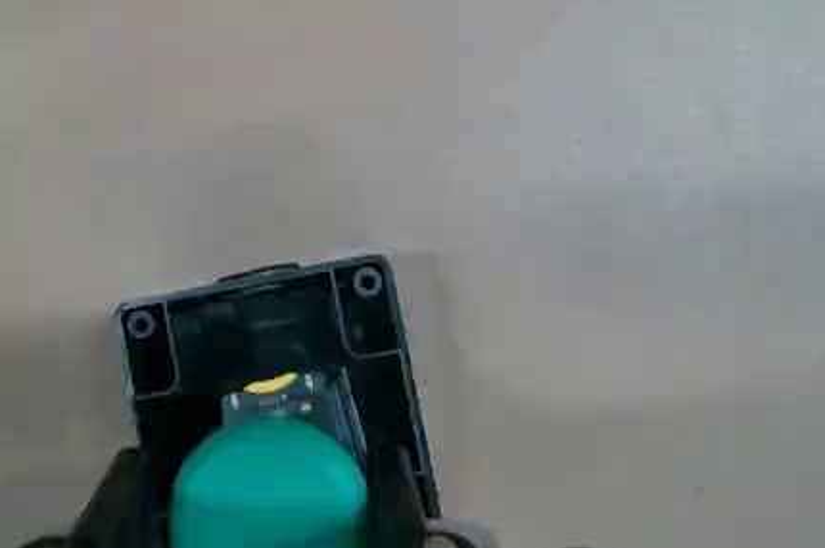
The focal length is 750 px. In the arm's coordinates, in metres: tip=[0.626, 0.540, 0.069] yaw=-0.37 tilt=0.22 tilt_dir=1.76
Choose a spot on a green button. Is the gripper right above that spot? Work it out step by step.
Green button: at (269, 524)
Where the gripper would land: (266, 473)
Gap right in the picture ≈ 0.003 m
Gap up in the picture ≈ -0.005 m
Picture right, in the arm's axes = (cos(yaw), sin(yaw)) = (cos(-0.37), sin(-0.37)) = (0.932, -0.362)
Picture up, in the arm's axes = (-sin(yaw), cos(yaw)) = (0.362, 0.932)
Move = gap right * picture right + gap up * picture up = 0.003 * (0.932, -0.362) + (-0.005) * (0.362, 0.932) = (0.001, -0.006) m
Target = tip + move = (0.626, 0.540) + (0.001, -0.006) = (0.627, 0.534) m
Length of the move = sqrt(0.001^2 + (-0.006)^2) = 0.006 m
Lined up (within 0.02 m)? 0.006 < 0.02, so yes
